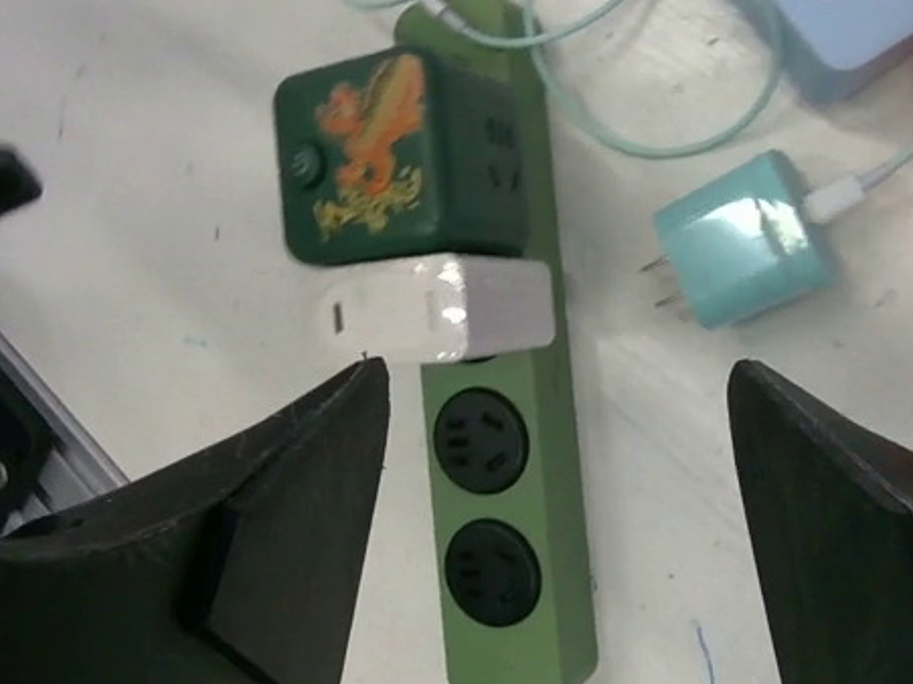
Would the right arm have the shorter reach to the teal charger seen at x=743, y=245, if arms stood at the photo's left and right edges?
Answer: yes
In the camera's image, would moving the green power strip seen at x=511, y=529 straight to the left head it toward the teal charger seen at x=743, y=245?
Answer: no
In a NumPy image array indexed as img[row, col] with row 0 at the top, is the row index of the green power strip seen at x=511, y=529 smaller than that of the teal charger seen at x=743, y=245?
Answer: no
